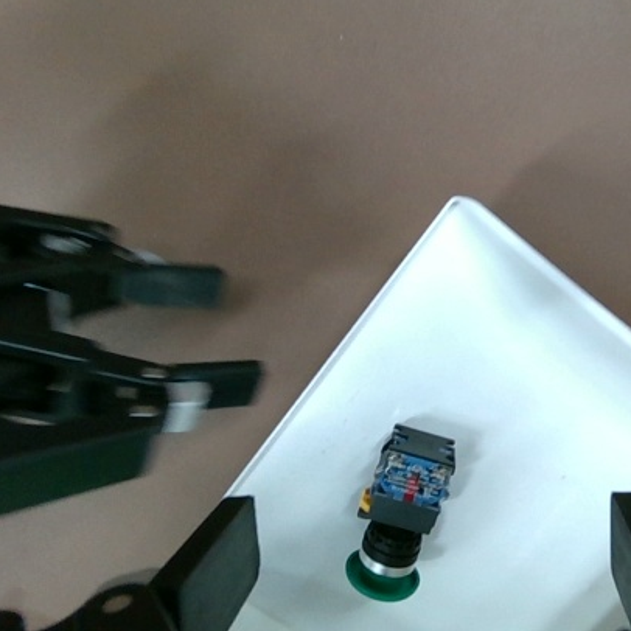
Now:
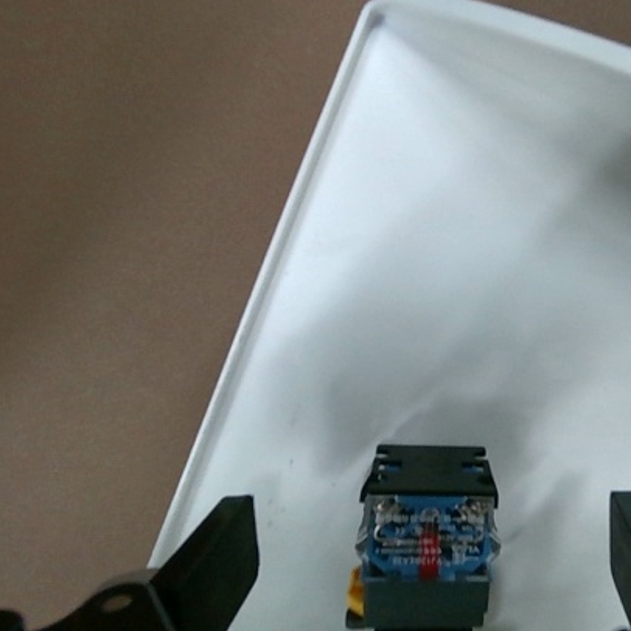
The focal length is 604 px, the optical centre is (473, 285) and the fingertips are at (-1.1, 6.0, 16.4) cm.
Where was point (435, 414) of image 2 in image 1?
[431, 416]
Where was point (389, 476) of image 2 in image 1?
[400, 442]
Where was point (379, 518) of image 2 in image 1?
[390, 463]
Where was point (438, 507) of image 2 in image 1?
[422, 465]
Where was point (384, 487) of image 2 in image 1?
[396, 447]
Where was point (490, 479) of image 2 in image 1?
[453, 458]
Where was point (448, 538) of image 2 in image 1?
[423, 483]
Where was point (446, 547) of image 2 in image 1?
[421, 487]
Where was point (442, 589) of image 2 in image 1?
[412, 509]
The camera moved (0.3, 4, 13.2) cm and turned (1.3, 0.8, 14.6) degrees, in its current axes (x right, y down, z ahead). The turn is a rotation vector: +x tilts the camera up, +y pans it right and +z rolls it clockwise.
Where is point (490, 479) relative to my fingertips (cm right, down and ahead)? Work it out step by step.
Match in image 1: (453, 458)
Lens distortion: small
Corrected for the turn = (453, 458) rotated by (-1.3, -0.8, -14.6) degrees = (491, 473)
Parallax in y = 473 − 479 = -6 px, too small to triangulate
Depth by eye ≈ 17.5 cm
Right of the camera = (x − centre x) × depth ÷ focal length = (490 − 473) × 17.5 ÷ 604 = 0.5 cm
Down from the camera = (y − centre y) × depth ÷ focal length = (479 − 285) × 17.5 ÷ 604 = 5.6 cm
From the fingertips = (right, down, depth) − fingertips = (0.5, 5.6, 17.5) − (-1.1, 6.0, 16.4) = (1.6, -0.4, 1.1) cm
Between the fingers? maybe
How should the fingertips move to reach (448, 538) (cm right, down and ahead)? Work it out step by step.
Match in image 1: (423, 483)
Lens distortion: small
Corrected for the turn = (423, 483) rotated by (-1.3, -0.8, -14.6) degrees = (468, 506)
Parallax in y = 506 − 538 = -32 px
Pixels from centre = 506 − 285 = 221 px
Depth = (focal length × move down − pixels from centre × move ahead) ÷ parallax = (604 × 4 − 221 × 13.2) ÷ (-32) = (2416 − 2917.2) ÷ (-32) = -501.2 ÷ (-32) = 15.7 cm
Right of the camera = (x − centre x) × depth ÷ focal length = (448 − 473) × 15.7 ÷ 604 = -0.6 cm
Down from the camera = (y − centre y) × depth ÷ focal length = (538 − 285) × 15.7 ÷ 604 = 6.6 cm
From the fingertips = (right, down, depth) − fingertips = (-0.6, 6.6, 15.7) − (-1.1, 6.0, 16.4) = (0.5, 0.6, -0.7) cm
Between the fingers? yes
